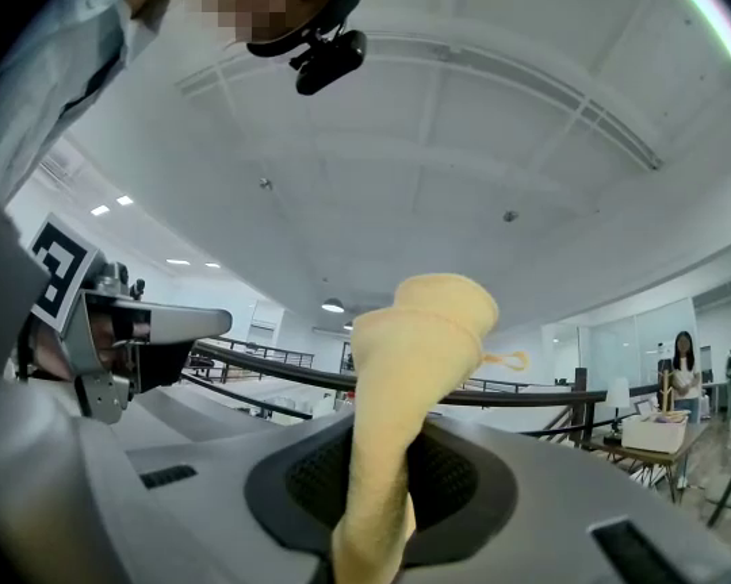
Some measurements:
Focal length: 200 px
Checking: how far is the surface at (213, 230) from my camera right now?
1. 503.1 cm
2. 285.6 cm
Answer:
2
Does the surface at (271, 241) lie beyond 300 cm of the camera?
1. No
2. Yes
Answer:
2
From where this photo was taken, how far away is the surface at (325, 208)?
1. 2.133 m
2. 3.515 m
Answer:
2
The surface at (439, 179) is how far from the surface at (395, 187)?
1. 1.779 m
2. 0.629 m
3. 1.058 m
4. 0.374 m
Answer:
2
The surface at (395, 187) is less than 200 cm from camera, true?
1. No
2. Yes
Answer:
1
